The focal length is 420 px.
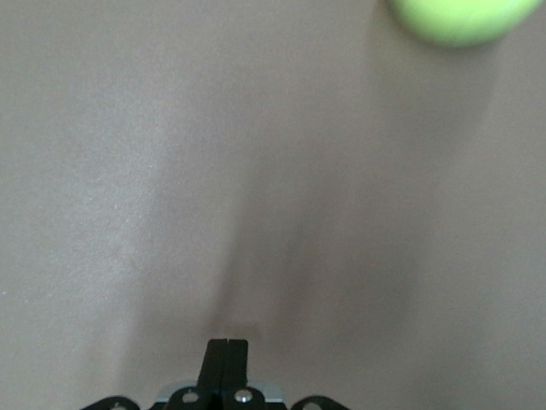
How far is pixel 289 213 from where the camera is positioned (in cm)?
18.5

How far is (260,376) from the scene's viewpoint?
0.600 feet

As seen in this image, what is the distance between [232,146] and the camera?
182 millimetres

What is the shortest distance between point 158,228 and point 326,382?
10.1 cm

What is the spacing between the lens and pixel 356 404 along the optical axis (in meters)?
0.19

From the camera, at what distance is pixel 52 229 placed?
0.17 meters

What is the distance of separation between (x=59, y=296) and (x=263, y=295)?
0.09 meters

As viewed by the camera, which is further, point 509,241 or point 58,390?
point 509,241

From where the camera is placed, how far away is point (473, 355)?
0.20 meters

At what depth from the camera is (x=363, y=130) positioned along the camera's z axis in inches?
7.47

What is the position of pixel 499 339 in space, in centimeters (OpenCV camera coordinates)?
(10.5, 6.3, 19.8)

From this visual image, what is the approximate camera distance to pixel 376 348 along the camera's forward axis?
19.0 centimetres

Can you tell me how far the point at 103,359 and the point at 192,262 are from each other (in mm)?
56

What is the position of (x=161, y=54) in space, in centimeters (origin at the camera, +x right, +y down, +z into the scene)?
(-4.8, -6.5, 17.8)

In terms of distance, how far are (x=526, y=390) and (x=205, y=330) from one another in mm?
152

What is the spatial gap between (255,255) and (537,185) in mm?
137

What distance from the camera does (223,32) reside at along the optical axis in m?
0.18

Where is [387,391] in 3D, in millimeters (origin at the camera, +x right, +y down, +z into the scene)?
(52, 84, 190)

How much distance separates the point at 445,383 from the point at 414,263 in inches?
2.27

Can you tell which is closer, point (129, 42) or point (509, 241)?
point (129, 42)
